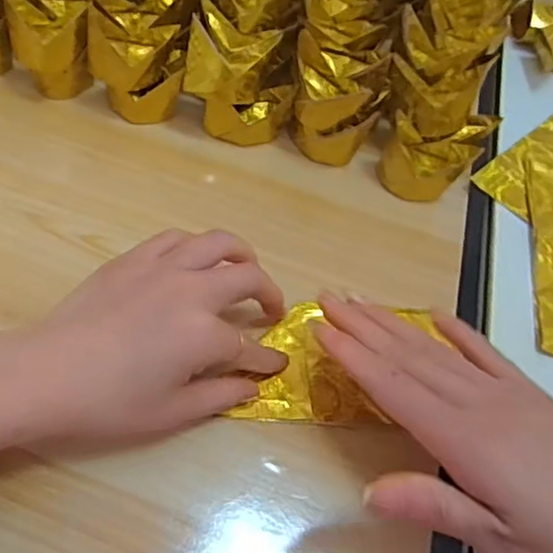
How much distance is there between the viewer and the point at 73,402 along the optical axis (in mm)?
245

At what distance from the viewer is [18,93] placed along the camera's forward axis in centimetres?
39.3

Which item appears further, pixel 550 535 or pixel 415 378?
pixel 415 378

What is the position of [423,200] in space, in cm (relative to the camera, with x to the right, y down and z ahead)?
(9.3, -5.2, 42.0)

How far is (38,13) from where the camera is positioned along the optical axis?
37.0 cm

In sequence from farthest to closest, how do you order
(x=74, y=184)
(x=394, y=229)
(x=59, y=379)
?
1. (x=394, y=229)
2. (x=74, y=184)
3. (x=59, y=379)

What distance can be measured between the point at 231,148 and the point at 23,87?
0.505ft

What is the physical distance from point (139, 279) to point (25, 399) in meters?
0.071

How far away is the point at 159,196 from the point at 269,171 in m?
0.077

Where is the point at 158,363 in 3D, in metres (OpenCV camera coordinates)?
(-0.051, 0.036, 0.258)

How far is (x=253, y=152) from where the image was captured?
41.0 cm

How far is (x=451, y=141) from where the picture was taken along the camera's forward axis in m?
0.424

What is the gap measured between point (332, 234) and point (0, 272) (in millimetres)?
202

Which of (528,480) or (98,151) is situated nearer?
(528,480)

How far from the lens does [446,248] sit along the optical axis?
0.403m

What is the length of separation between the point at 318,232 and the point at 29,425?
21.7 cm

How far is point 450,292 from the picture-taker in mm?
383

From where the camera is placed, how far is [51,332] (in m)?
0.244

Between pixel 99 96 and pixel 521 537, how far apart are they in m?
0.344

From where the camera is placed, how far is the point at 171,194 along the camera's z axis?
0.377 metres

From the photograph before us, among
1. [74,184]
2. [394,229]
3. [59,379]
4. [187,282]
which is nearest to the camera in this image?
[59,379]

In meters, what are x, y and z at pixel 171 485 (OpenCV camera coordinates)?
(-0.050, 0.095, 0.285)

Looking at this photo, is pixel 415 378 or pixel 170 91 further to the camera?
pixel 170 91
